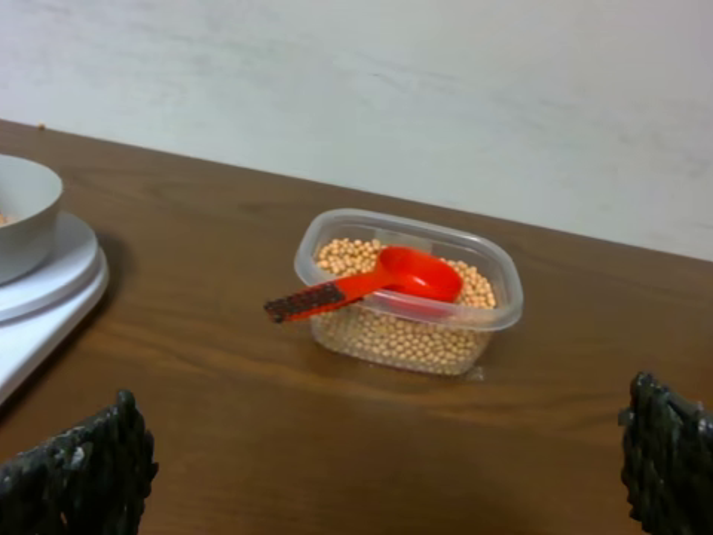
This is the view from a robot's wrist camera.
Query: Can you tell if the spot at (55, 43) is more than 80 centimeters away from the camera? (Y/N)
Result: N
Query: For this image, determine the depth of the spot at (550, 146). A rough figure will do.
Result: Maybe 56 centimeters.
Query: How far does the spot at (392, 470) lie from the point of view of this shot? A rough figure will do.
Result: Somewhere near 28 centimeters.
Query: At what distance from the camera does the spot at (700, 510) appear? A rough figure will do.
Result: Looks like 7 centimeters.
Query: does the spot at (508, 485) exceed 50 centimeters in distance from the camera
(Y/N)
Result: N
Query: Give an estimate of the distance between the spot at (700, 510) and the spot at (55, 43). A rough figure will do.
Result: It comes to 69 centimeters.
Query: The spot at (578, 351) is how far from the camera? A rough figure will do.
Result: About 40 centimeters.
Query: Depth of the spot at (559, 43) from the viewer? A rough figure will do.
Result: Somewhere near 51 centimeters.
